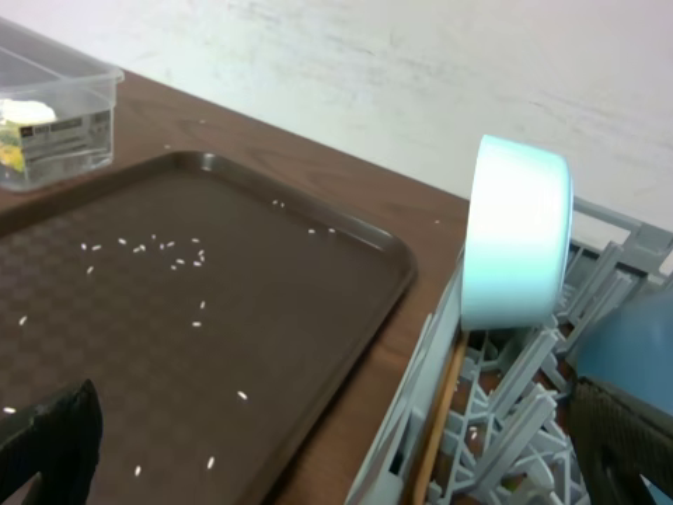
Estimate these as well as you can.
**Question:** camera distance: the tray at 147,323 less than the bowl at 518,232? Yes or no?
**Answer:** no

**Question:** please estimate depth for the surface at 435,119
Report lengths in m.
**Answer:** 0.583 metres

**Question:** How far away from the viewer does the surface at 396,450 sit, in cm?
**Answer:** 16.7 centimetres

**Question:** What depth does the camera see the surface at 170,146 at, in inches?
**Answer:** 21.6 inches

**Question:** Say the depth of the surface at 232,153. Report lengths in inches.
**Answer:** 22.5 inches

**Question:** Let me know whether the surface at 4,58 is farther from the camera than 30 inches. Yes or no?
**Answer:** no

